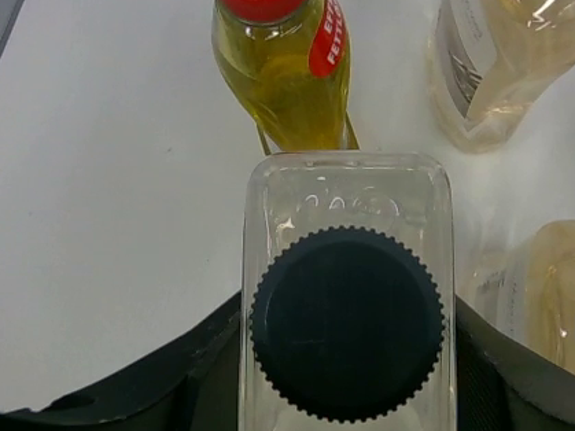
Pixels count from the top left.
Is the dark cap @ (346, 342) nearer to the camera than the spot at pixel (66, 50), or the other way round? the dark cap @ (346, 342)
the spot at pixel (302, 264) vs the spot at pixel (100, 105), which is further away the spot at pixel (100, 105)
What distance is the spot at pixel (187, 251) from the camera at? 349 mm
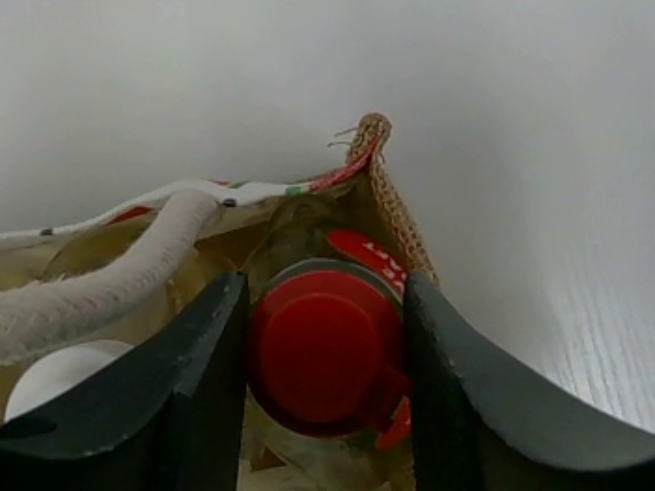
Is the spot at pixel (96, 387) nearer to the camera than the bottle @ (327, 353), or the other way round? the spot at pixel (96, 387)
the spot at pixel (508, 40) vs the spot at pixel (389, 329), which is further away the spot at pixel (508, 40)
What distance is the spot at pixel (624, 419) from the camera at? 318 mm
